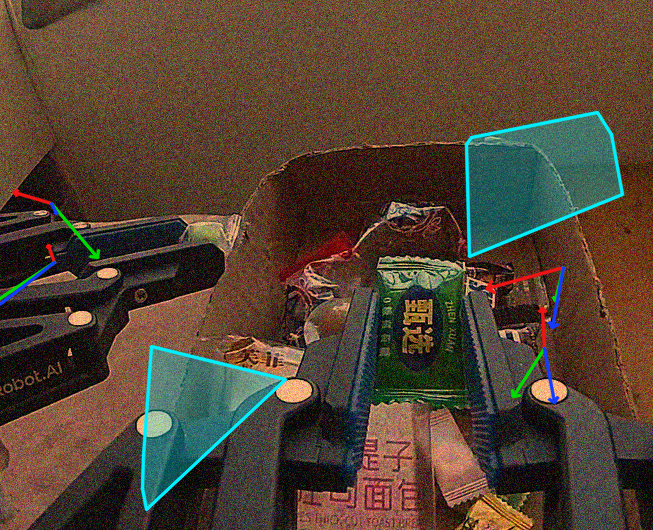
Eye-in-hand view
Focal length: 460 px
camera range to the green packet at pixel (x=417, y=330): 11 centimetres.
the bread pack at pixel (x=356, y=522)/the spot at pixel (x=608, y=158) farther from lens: The spot at pixel (x=608, y=158).
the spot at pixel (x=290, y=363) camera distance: 18 centimetres.
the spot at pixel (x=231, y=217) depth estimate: 36 centimetres.
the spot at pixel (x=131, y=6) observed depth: 59 centimetres.
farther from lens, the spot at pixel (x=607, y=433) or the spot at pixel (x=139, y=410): The spot at pixel (x=139, y=410).
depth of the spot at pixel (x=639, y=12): 47 centimetres.
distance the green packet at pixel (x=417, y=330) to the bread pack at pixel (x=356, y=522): 9 centimetres.
